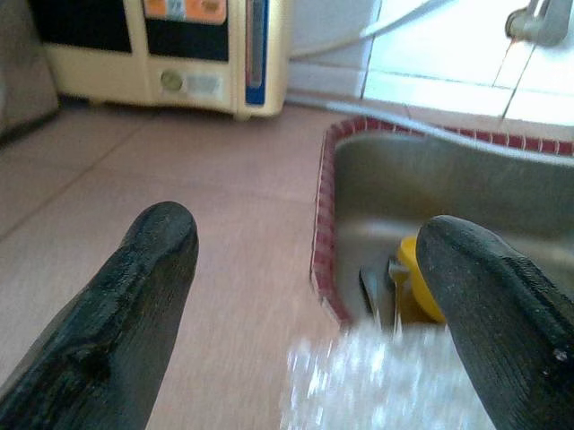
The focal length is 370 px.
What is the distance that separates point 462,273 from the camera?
0.082 meters

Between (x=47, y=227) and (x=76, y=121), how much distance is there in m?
0.158

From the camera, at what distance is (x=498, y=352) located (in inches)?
2.73

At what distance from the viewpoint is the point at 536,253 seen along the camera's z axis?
0.466 m

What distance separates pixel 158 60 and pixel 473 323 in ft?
1.072

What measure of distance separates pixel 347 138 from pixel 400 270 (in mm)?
161

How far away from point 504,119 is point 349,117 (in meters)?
0.225

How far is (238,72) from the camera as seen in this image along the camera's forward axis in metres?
0.319

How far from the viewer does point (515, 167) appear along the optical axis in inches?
16.42

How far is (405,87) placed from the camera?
473 millimetres

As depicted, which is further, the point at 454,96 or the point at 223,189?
the point at 454,96

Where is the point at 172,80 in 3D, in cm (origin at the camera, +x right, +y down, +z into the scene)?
(-10.8, -12.2, 32.5)

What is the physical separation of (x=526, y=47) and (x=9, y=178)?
1.819 ft

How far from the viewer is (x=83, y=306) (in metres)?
0.061

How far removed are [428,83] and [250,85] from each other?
265 mm

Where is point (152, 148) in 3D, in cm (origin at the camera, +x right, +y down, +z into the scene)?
(-12.2, -5.8, 31.5)

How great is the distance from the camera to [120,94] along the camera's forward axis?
1.100 feet

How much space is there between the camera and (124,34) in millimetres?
304

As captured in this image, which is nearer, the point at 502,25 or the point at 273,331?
the point at 273,331

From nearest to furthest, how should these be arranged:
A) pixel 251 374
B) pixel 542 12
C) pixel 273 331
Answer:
pixel 251 374 → pixel 273 331 → pixel 542 12

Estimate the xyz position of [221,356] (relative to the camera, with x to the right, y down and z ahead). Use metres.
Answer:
(-0.033, 0.067, 0.168)

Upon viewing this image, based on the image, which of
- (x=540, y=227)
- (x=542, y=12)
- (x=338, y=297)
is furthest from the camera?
(x=540, y=227)

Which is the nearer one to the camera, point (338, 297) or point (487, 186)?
point (338, 297)
